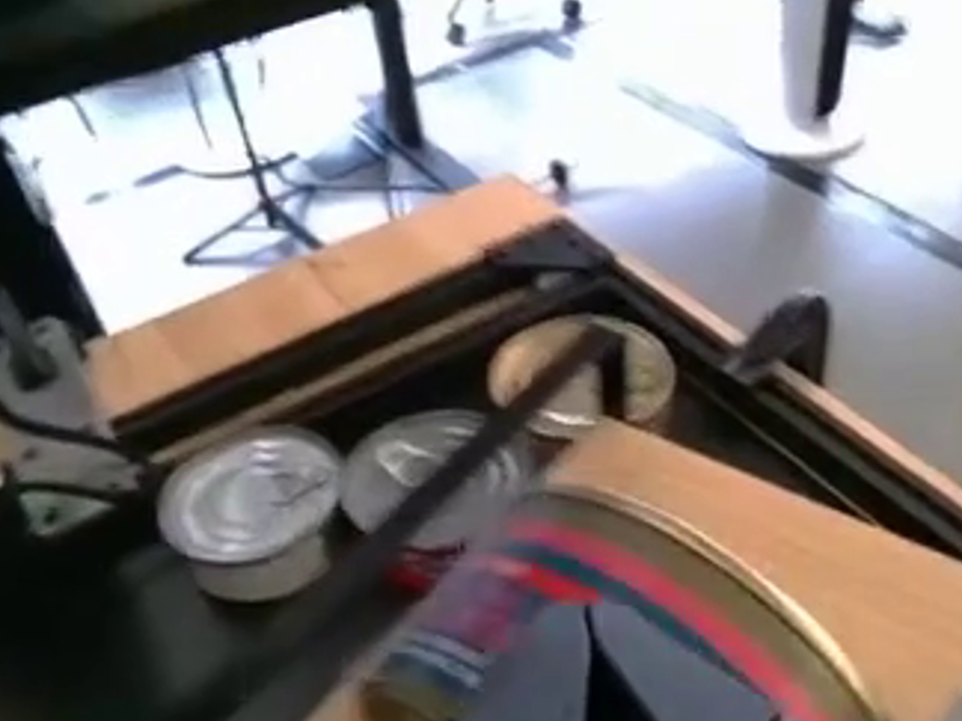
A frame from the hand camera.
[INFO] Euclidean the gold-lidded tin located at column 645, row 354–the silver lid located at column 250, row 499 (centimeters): 20.0
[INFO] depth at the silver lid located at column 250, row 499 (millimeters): 445
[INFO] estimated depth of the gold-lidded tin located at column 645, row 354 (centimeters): 47.1
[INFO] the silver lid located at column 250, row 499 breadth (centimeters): 8.4
